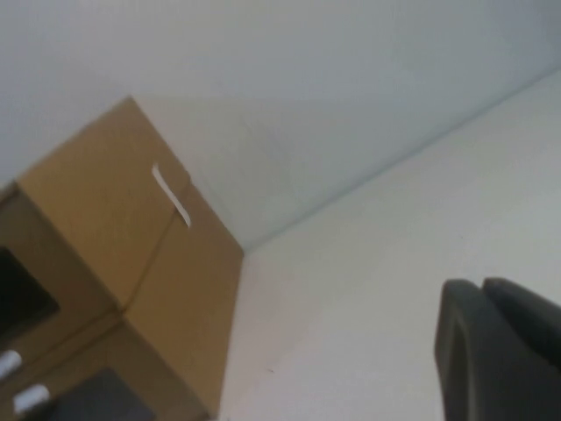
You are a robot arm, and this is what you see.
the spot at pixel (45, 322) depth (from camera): 48cm.
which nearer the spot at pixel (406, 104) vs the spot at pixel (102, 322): The spot at pixel (102, 322).
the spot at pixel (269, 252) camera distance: 80cm.
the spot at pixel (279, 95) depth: 76cm.
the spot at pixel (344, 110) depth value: 77cm.
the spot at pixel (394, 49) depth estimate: 73cm.
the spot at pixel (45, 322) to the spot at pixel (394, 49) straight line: 56cm.
